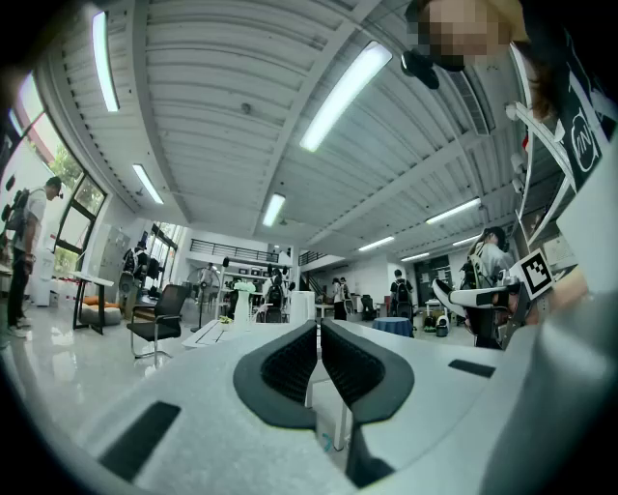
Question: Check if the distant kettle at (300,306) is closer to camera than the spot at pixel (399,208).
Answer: Yes

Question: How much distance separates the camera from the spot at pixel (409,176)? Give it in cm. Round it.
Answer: It's roughly 197 cm from the lens.

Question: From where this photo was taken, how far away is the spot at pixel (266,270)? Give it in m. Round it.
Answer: It's roughly 3.81 m from the lens.

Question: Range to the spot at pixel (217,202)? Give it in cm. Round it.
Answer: About 290 cm.

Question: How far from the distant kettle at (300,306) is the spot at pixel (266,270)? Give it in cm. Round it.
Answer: About 331 cm apart.

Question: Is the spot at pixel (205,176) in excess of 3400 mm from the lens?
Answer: No

